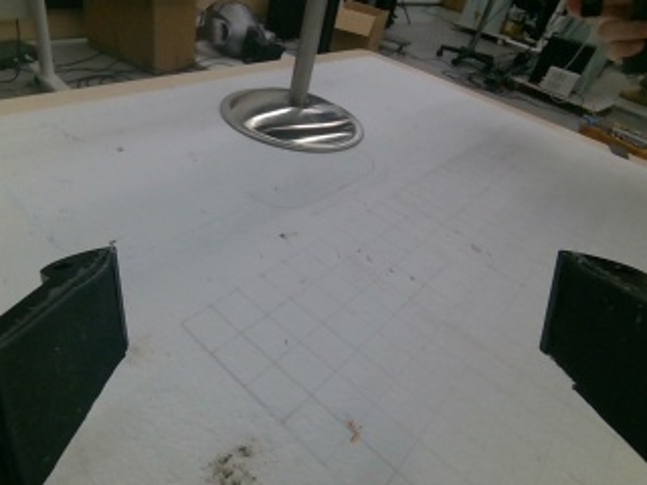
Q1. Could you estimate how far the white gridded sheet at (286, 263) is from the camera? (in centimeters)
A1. About 27.6 cm.

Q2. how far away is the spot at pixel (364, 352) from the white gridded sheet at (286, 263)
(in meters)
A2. About 0.076 m.

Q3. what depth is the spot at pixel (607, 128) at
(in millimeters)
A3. About 2661 mm.

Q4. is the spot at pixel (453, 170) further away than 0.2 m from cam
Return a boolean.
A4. True

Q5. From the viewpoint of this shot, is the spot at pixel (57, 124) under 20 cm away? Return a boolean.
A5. False

